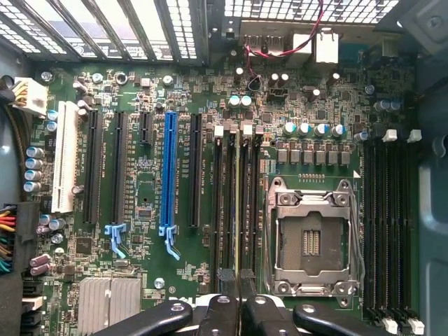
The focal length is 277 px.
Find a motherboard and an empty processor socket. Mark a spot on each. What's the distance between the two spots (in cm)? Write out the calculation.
Motherboard: pixel (147, 210), depth ≈ 22.1 cm
Empty processor socket: pixel (312, 237), depth ≈ 22.4 cm
Offset across the image ≈ 13.6 cm
Depth offset = 22.4 - 22.1 = 0.3 cm
Straight-line distance = √(offset across the image² + depth offset²) = √(13.6² + 0.3²) = 13.6 cm
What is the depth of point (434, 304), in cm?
21.2
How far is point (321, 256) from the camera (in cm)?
22.1
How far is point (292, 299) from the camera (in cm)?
22.0
